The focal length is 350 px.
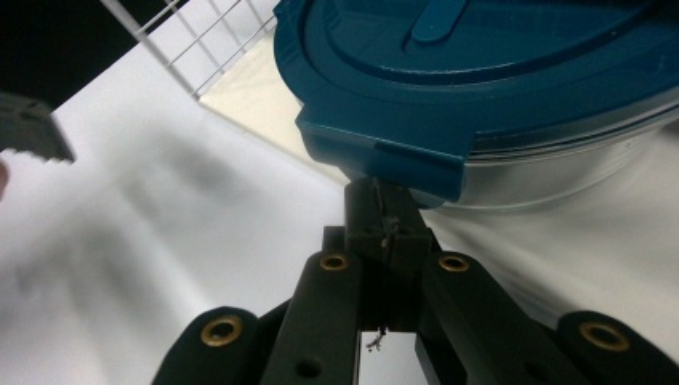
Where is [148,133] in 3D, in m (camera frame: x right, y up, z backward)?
(-0.157, 0.048, -0.285)

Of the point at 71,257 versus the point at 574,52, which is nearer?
the point at 574,52

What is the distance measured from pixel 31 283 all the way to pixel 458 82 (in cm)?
29.2

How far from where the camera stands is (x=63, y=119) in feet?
1.17

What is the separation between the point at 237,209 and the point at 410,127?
146 mm

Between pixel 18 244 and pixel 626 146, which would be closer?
pixel 626 146

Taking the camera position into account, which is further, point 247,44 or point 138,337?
point 247,44

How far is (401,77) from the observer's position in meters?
0.09

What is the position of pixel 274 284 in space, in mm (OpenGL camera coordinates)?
(-31, -45, -171)

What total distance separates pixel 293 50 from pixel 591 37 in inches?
3.59

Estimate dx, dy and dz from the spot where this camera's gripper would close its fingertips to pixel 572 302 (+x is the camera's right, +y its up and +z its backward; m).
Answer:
(0.068, -0.030, -0.001)

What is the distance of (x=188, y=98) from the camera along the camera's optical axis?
0.29 metres

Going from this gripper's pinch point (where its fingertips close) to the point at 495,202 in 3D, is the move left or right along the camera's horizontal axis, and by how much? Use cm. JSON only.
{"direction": "right", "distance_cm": 5.4}

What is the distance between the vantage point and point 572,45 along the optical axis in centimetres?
9.5

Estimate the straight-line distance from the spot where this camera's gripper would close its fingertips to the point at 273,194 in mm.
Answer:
102

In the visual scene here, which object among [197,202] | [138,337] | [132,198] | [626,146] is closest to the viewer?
[626,146]

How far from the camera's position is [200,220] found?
0.21 metres

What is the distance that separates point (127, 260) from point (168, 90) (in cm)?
16.8

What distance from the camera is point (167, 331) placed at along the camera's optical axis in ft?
0.58

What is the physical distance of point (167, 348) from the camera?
6.73 inches

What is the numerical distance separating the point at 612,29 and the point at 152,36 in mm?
436

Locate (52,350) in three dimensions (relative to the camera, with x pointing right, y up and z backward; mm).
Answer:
(-162, -89, -195)

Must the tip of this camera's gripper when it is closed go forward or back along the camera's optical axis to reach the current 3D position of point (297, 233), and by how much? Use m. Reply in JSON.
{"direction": "forward", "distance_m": 0.070}

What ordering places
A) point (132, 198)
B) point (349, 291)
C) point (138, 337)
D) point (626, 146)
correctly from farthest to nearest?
point (132, 198) → point (138, 337) → point (626, 146) → point (349, 291)

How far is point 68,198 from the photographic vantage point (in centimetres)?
27.4

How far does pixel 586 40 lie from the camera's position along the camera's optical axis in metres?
0.10

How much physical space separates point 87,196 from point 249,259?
0.17m
